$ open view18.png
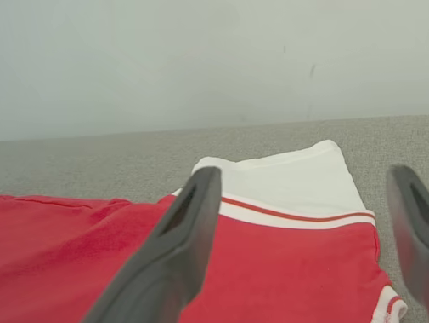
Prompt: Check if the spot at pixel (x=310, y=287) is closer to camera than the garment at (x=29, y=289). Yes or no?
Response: yes

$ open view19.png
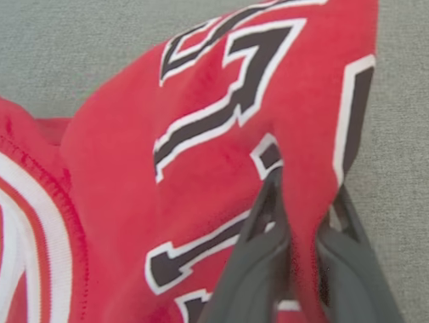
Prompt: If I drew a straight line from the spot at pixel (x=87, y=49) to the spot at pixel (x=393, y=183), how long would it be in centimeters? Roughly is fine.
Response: Looks like 21 centimeters.

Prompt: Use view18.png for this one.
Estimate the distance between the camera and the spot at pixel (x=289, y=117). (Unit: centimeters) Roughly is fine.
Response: Roughly 59 centimeters.

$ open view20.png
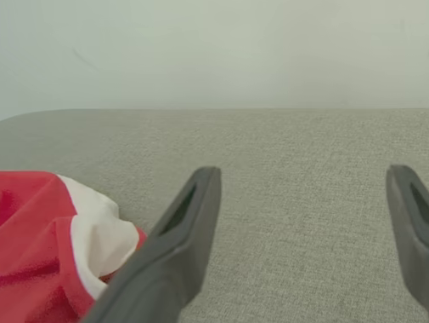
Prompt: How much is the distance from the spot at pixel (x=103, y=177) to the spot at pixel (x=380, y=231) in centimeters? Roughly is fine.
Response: Approximately 24 centimeters.

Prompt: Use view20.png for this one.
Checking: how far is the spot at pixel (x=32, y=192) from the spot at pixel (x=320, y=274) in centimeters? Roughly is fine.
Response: ~21 centimeters

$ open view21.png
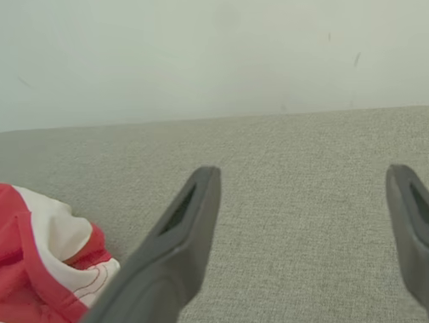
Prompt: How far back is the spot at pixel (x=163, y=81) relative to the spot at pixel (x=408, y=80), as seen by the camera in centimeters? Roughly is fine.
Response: The spot at pixel (x=163, y=81) is farther by 16 centimeters.

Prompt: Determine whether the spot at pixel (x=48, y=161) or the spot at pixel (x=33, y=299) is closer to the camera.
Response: The spot at pixel (x=33, y=299) sits closer.

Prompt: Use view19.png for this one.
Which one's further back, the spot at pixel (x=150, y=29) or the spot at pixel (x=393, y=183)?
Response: The spot at pixel (x=150, y=29), it's more distant.

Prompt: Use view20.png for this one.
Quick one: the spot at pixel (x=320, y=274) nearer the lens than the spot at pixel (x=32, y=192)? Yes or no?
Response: yes

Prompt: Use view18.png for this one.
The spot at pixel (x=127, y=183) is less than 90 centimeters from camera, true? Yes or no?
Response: yes

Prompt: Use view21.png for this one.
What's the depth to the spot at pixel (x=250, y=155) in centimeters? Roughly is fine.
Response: It's roughly 37 centimeters from the lens.

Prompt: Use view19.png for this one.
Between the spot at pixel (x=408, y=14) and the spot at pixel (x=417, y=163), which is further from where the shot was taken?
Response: The spot at pixel (x=408, y=14), by depth.

